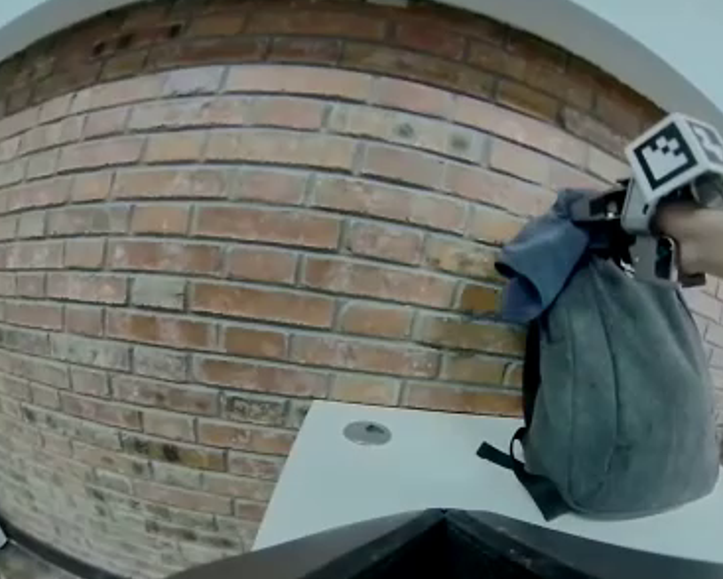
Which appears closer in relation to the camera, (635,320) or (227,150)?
(635,320)

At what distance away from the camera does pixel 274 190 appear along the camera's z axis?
0.47 metres

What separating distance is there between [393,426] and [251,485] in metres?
0.33

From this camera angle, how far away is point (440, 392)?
0.46 m

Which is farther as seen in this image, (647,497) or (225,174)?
(225,174)

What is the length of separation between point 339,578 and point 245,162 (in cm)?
52.1

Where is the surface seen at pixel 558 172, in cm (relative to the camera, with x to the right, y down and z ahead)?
(31.7, -21.9, 43.7)

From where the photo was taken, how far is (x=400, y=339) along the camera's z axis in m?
0.46

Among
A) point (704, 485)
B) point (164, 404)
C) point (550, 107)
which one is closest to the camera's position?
point (704, 485)

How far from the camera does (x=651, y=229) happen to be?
0.20m

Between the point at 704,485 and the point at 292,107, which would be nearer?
the point at 704,485

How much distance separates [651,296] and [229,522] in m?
0.88

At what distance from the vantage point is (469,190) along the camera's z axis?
0.45m

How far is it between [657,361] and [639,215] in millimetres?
159

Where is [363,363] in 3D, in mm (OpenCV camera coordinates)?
(1, 116, 467)

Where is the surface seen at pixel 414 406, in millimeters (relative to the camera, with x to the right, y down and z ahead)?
(85, 196, 466)

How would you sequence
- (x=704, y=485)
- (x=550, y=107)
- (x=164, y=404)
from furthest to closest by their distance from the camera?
1. (x=164, y=404)
2. (x=550, y=107)
3. (x=704, y=485)

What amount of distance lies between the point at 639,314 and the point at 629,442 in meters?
0.17

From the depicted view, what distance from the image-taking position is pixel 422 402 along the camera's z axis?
465mm

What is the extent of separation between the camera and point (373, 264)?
1.514 ft

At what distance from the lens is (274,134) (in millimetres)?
462

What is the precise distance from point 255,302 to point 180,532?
576mm

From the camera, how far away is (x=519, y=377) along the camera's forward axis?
0.45 meters
